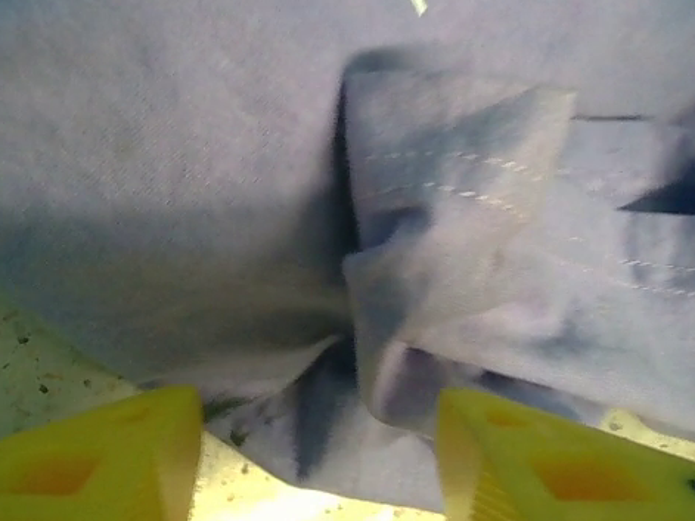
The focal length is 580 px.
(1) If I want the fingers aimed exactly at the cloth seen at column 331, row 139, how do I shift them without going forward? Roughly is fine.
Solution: For the TCP to aim directly at the cloth, the required in-plane correction is 0 cm to the right and 4 cm up.
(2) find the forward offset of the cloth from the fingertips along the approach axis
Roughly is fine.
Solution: Only counting the approach direction, the cloth is forward of the fingertip plane by 3 cm.
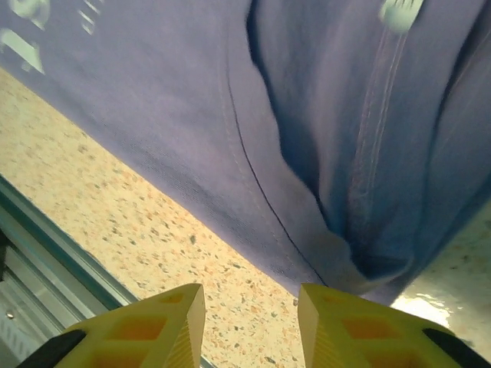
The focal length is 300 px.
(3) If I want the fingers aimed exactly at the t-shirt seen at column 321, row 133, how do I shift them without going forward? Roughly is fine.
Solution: For the TCP to aim directly at the t-shirt, the required in-plane correction is 3 cm to the right and 4 cm up.
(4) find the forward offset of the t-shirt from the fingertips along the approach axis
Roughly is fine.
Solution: Only counting the approach direction, the t-shirt is forward of the fingertip plane by 4 cm.
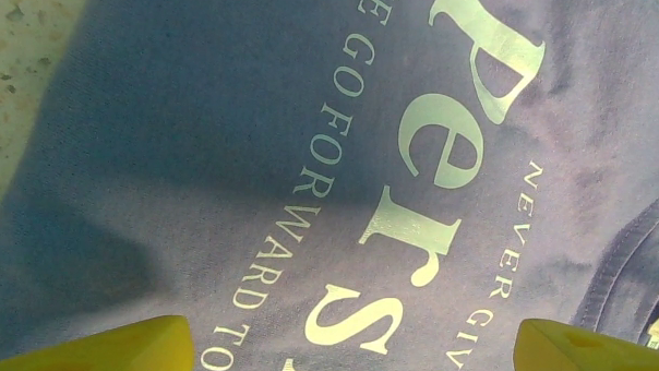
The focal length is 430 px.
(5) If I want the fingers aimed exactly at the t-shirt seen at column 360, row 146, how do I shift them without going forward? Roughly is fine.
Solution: For the TCP to aim directly at the t-shirt, the required in-plane correction is 0 cm to the right and 3 cm up.
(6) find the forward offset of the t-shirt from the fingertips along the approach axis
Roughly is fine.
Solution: Only counting the approach direction, the t-shirt is forward of the fingertip plane by 4 cm.
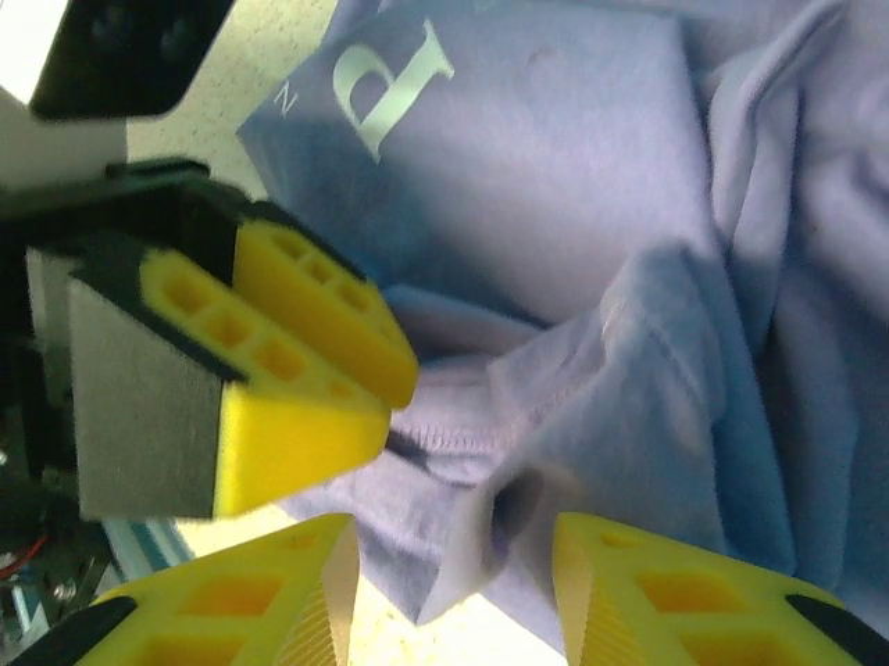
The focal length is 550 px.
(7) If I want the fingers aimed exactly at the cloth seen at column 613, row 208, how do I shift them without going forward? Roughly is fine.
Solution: For the TCP to aim directly at the cloth, the required in-plane correction is 4 cm to the right and 4 cm up.
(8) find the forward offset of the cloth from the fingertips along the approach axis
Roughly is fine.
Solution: Only counting the approach direction, the cloth is forward of the fingertip plane by 7 cm.
